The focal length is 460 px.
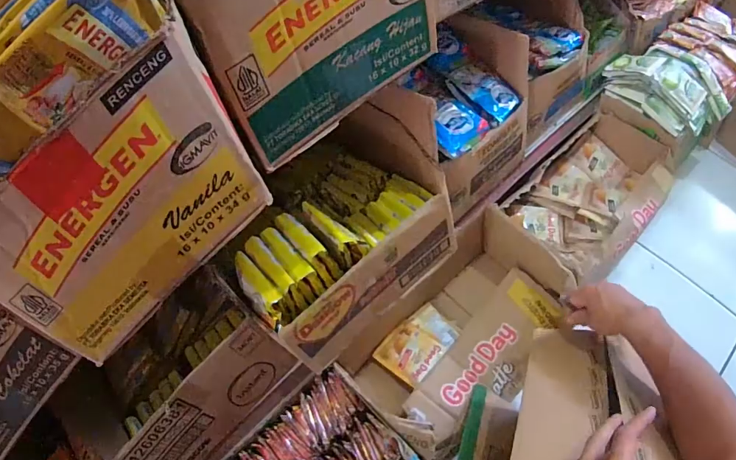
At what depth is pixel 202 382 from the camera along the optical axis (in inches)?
21.37

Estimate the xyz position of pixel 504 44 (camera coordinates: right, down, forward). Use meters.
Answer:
(0.200, -0.292, 0.644)

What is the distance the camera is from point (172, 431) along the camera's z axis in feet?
1.742

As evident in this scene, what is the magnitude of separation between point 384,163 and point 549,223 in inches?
14.14

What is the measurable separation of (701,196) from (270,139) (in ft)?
3.145

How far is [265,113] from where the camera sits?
1.181 ft

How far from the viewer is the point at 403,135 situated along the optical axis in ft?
2.083

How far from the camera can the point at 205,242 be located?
0.359m

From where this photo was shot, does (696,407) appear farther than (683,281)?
No

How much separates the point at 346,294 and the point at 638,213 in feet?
1.879

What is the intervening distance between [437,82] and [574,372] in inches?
18.43

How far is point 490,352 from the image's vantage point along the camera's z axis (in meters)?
0.742

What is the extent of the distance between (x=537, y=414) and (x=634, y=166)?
0.656m

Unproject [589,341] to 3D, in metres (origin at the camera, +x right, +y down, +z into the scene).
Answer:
(0.317, 0.160, 0.587)

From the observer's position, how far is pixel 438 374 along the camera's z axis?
744 millimetres

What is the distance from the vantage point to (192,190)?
0.321 metres

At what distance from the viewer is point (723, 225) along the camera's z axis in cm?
78.3

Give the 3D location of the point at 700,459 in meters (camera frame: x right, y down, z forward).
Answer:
(0.287, 0.202, 0.284)

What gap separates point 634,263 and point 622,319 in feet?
1.425
